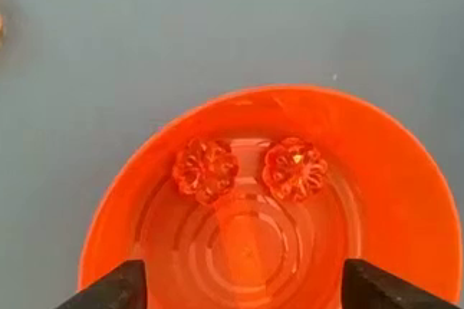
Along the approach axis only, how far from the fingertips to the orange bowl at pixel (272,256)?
It's 65 mm.
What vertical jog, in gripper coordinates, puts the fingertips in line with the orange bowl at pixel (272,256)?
You'd move 26 mm down.
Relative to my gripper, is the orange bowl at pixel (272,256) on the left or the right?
Hmm, right.
